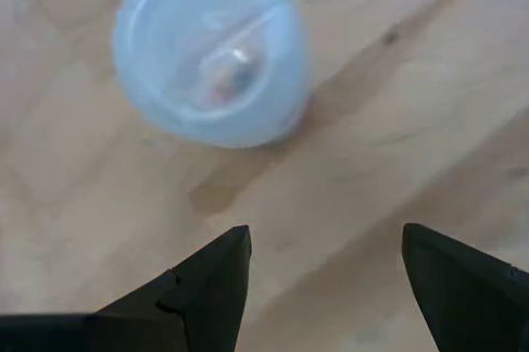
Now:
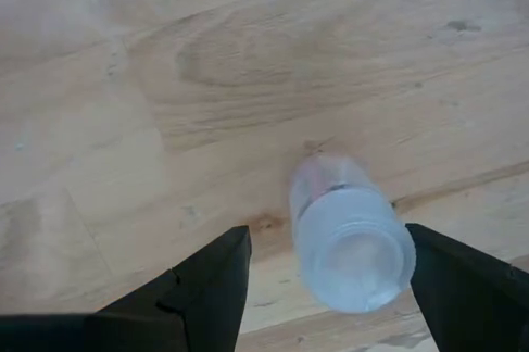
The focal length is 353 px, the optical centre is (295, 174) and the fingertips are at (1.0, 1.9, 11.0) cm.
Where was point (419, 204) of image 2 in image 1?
[428, 22]
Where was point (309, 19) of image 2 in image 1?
out of view
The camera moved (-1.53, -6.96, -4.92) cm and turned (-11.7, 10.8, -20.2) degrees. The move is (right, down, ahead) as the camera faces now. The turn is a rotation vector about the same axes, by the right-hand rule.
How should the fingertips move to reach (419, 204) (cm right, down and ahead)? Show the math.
Same point in image 1: (428, 22)
Lens distortion: small
With the camera's turn undone = (428, 22) rotated by (11.7, -10.8, 20.2) degrees = (424, -9)
Parallax in y = -9 − 204 = -213 px
Pixels from centre = -9 − 174 = -183 px
Depth = (focal length × move down − pixels from centre × move ahead) / parallax = (353 × (-6.96) − (-183) × (-4.92)) / (-213) = (-2456.88 − 900.36) / (-213) = -3357.24 / (-213) = 15.8 cm
Right of the camera = (x − centre x) × depth / focal length = (419 − 295) × 15.8 / 353 = 5.6 cm
Down from the camera = (y − centre y) × depth / focal length = (204 − 174) × 15.8 / 353 = 1.3 cm
From the fingertips = (right, down, depth) − fingertips = (5.6, 1.3, 15.8) − (1.0, 1.9, 11.0) = (4.6, -0.6, 4.8) cm
Between the fingers? no
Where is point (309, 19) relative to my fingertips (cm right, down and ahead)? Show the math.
Same point in image 1: out of view, so can't triangulate
Depth ≈ 13.1 cm
Right of the camera = (x − centre x) × depth / focal length = (309 − 295) × 13.1 / 353 = 0.5 cm
Down from the camera = (y − centre y) × depth / focal length = (19 − 174) × 13.1 / 353 = -5.8 cm
From the fingertips = (right, down, depth) − fingertips = (0.5, -5.8, 13.1) − (1.0, 1.9, 11.0) = (-0.5, -7.7, 2.1) cm
Between the fingers? no
